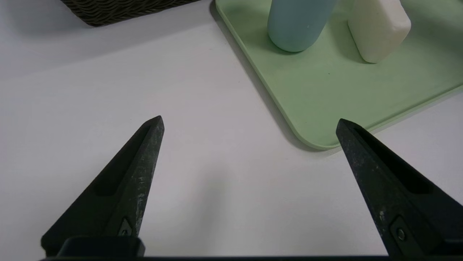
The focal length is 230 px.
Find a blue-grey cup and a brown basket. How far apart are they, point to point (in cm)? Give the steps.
Blue-grey cup: at (298, 16), depth ≈ 24.7 cm
Brown basket: at (100, 13), depth ≈ 28.0 cm
Gap across the image ≈ 23.1 cm
Depth gap = 28.0 − 24.7 = 3.3 cm
Distance = √(gap across the image² + depth gap²) = √(23.1² + 3.3²) = 23.3 cm
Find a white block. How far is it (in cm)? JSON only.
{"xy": [380, 24], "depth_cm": 26.2}
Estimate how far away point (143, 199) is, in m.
0.092
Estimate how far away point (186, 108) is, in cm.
25.6
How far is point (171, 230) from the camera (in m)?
0.202
